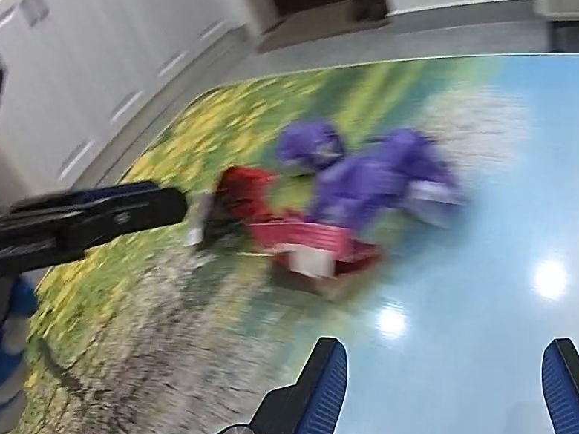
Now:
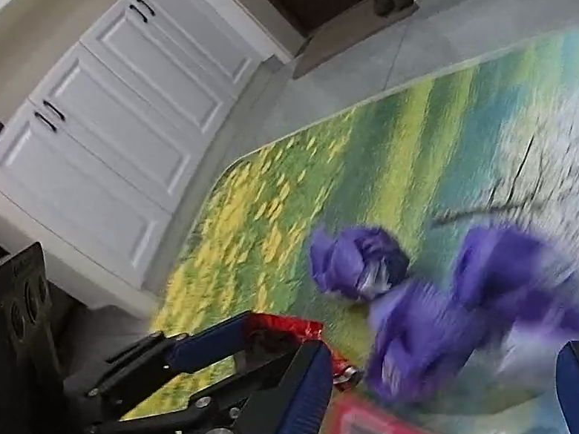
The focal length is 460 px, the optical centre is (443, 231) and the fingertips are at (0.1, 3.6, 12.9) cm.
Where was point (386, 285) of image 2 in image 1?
[336, 154]
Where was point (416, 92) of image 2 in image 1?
[378, 67]
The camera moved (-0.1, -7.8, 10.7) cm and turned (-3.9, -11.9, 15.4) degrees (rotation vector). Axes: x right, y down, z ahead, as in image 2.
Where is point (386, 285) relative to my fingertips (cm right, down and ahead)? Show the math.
Same point in image 1: (336, 154)
Lens distortion: small
Corrected for the turn = (336, 154) rotated by (3.9, 11.9, -15.4) degrees = (411, 143)
Parallax in y = 143 - 285 = -142 px
Pixels from centre = 143 - 231 = -88 px
Depth = (focal length · move down - pixels from centre · move ahead) / parallax = (460 · (-7.8) - (-88) · 10.7) / (-142) = (-3588 - (-941.6)) / (-142) = -2646.4 / (-142) = 18.6 cm
Right of the camera = (x - centre x) · depth / focal length = (386 - 443) · 18.6 / 460 = -2.3 cm
Down from the camera = (y - centre y) · depth / focal length = (285 - 231) · 18.6 / 460 = 2.2 cm
From the fingertips = (right, down, depth) - fingertips = (-2.3, 2.2, 18.6) - (0.1, 3.6, 12.9) = (-2.4, -1.4, 5.7) cm
Between the fingers? no
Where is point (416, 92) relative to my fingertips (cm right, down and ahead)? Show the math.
Same point in image 1: (378, 67)
Lens distortion: too large to triangulate
Depth by eye ≈ 30.8 cm
Right of the camera ≈ -1.9 cm
Down from the camera ≈ -9.7 cm
From the fingertips = (right, down, depth) - fingertips = (-1.9, -9.7, 30.8) - (0.1, 3.6, 12.9) = (-2.0, -13.3, 17.9) cm
Between the fingers? no
